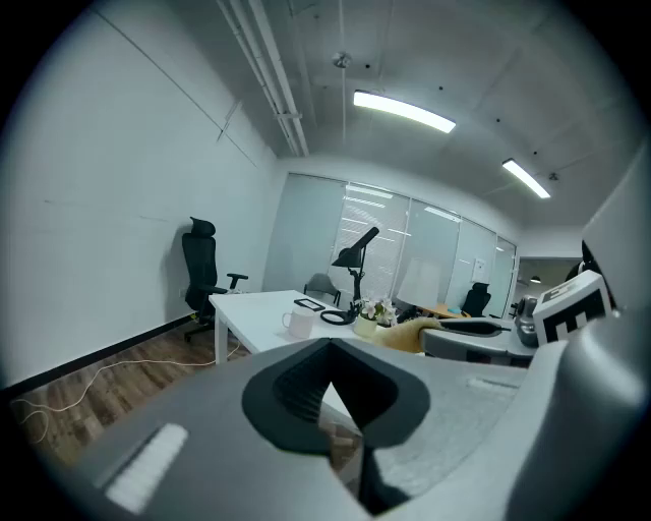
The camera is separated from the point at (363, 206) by 2342 mm.
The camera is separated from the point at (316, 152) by 2360 mm.
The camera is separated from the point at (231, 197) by 1631 mm.
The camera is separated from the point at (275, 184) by 2441 mm.
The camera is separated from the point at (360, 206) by 2347 mm.
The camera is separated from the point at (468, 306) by 1886 mm.
